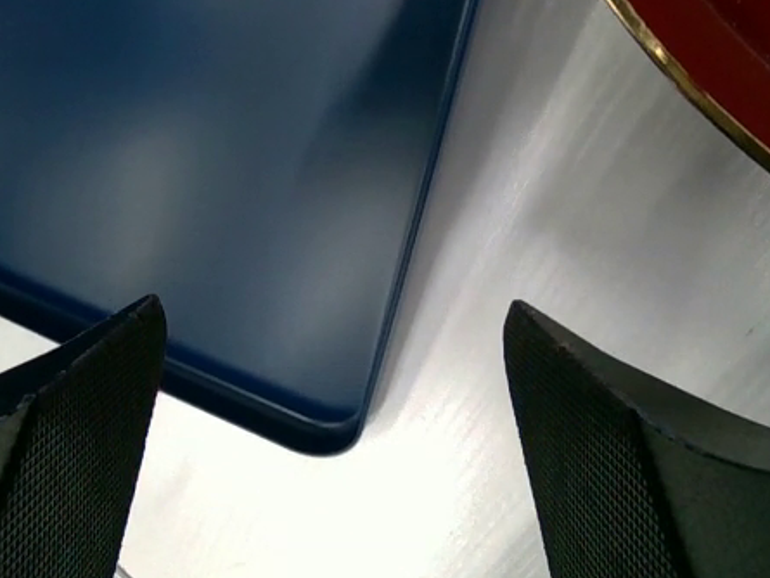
- Should someone push the navy blue lid leftward, as the camera sees it, to bring it within the gripper's reach?
- No
- Is the claim 'the navy blue lid is not on the left side of the photo' correct?
- No
